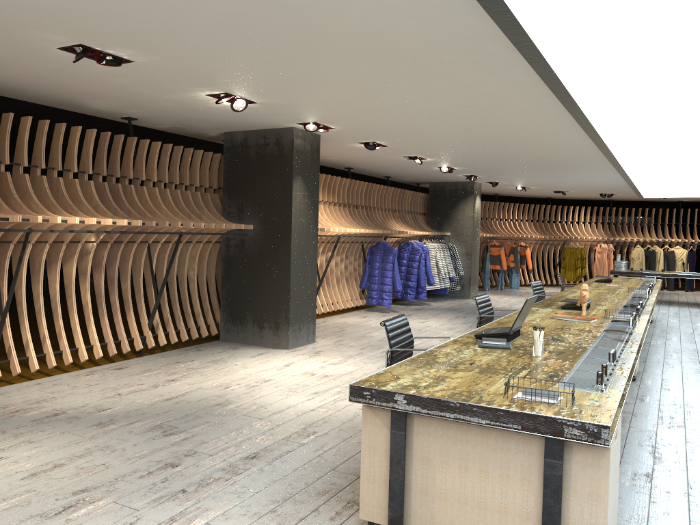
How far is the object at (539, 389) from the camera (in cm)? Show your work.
Edges: (504, 386), (574, 395)
Actual span: about 32.0 cm
Apparent span = sqrt((574 - 504)^2 + (395 - 386)^2) = 71 px
Focal length: about 610 px
Distance from the camera = focal length * actual span / apparent span = 610 * 32.0 / 71 = 274.9 cm
